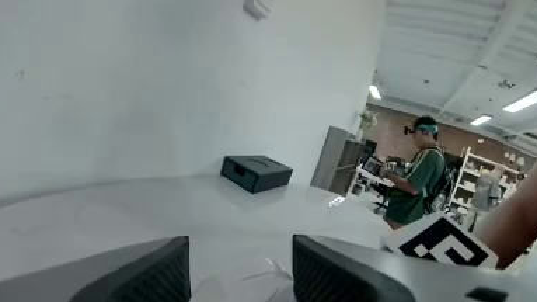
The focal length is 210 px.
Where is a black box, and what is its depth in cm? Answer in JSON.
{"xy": [257, 174], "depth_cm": 65.0}
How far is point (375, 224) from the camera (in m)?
0.650
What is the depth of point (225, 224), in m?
0.447
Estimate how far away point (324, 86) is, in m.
1.185
